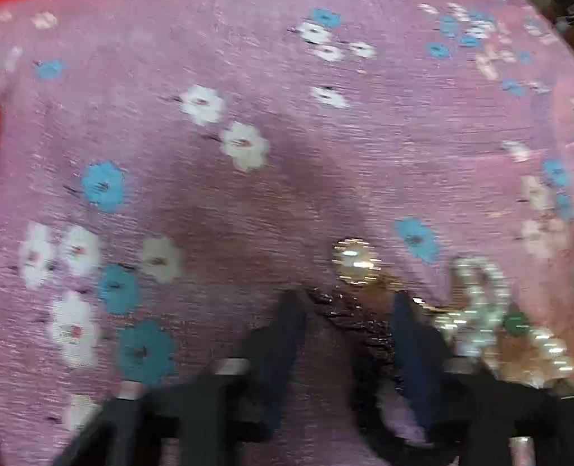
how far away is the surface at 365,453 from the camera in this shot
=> roughly 110 mm
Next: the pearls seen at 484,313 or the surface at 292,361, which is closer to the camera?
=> the surface at 292,361
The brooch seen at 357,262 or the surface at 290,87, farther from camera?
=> the surface at 290,87
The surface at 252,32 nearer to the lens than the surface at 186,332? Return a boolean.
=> false
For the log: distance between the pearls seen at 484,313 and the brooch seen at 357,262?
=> roughly 63 mm
